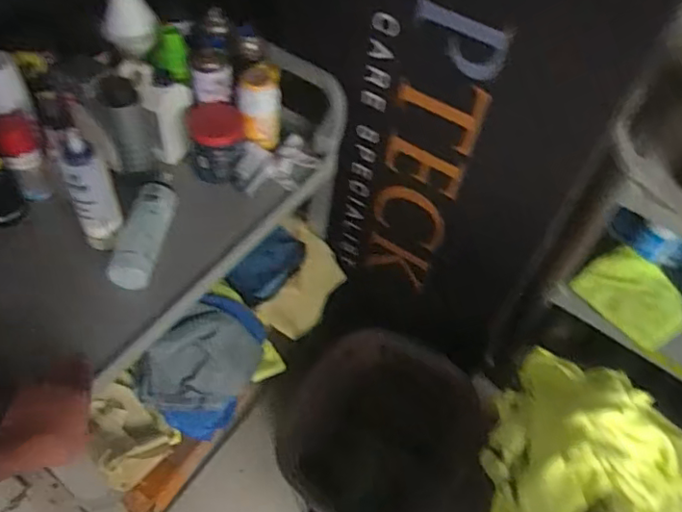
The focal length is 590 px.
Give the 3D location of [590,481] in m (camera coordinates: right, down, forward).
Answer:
(0.460, 0.417, 1.081)

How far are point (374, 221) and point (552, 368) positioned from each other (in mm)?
486

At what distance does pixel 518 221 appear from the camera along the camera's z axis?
116.5 centimetres

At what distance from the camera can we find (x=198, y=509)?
4.930 feet

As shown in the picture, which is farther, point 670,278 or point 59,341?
point 670,278

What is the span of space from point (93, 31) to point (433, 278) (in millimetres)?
835

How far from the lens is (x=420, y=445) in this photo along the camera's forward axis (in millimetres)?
1404

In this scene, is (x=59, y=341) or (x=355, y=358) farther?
(x=355, y=358)

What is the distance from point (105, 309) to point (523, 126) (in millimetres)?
730

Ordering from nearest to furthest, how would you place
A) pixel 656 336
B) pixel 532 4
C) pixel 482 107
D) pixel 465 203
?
1. pixel 532 4
2. pixel 482 107
3. pixel 465 203
4. pixel 656 336

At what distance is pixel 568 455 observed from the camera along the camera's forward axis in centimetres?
108.1

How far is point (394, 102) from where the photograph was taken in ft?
3.526

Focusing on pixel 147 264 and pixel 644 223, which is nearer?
pixel 147 264

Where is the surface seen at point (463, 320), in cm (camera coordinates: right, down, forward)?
(28.6, 15.2, 137.2)

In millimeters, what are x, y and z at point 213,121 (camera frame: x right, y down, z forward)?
(-216, -226, 985)

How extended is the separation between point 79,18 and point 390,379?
102.2 centimetres

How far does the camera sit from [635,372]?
1.474 metres

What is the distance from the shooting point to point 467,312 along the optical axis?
4.484 feet

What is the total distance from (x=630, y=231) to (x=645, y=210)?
302 millimetres

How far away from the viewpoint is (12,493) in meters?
1.426

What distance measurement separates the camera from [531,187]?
109.9 centimetres

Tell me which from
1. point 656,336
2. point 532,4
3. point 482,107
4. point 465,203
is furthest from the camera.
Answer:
point 656,336

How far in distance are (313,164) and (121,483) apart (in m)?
0.643
